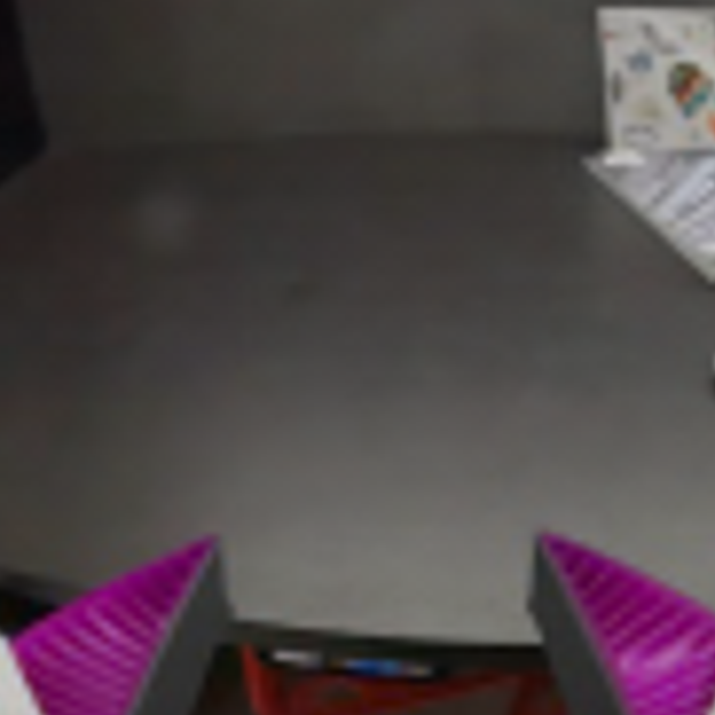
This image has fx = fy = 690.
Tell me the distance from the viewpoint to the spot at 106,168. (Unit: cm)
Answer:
75.5 cm.
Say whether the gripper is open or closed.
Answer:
The gripper is open.
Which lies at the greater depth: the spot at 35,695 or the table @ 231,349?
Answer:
The table @ 231,349.
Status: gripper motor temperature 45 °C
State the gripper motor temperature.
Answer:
The gripper motor temperature is 45 °C.
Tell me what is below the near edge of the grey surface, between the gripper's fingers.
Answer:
Something red is below the near edge of the grey surface, with small white and blue bits by it.
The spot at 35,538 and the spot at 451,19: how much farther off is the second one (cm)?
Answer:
35.3 cm.
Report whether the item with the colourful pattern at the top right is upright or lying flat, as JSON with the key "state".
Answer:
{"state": "upright"}
